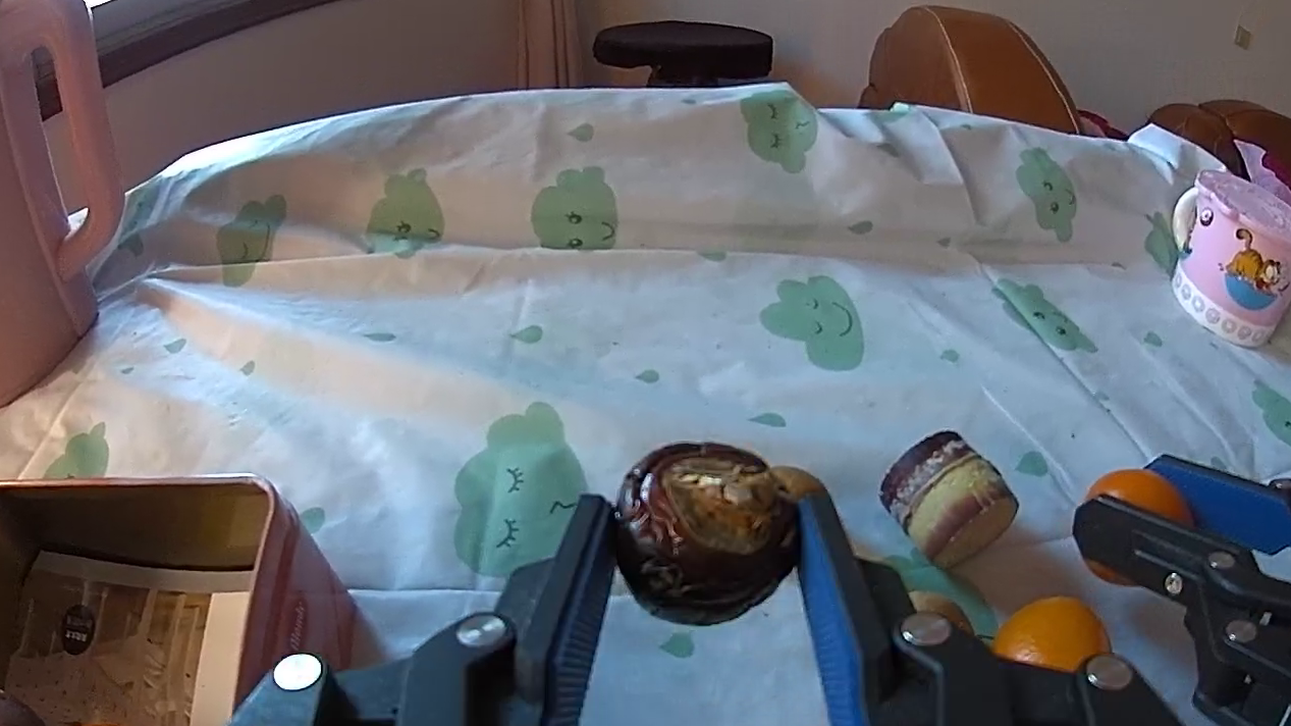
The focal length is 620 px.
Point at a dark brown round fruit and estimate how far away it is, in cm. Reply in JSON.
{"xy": [707, 538], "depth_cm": 10.5}
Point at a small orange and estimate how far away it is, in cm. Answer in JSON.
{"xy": [1058, 630], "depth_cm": 12.1}
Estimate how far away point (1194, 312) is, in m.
0.304
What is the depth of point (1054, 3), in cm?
181.9
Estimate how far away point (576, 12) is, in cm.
212.3
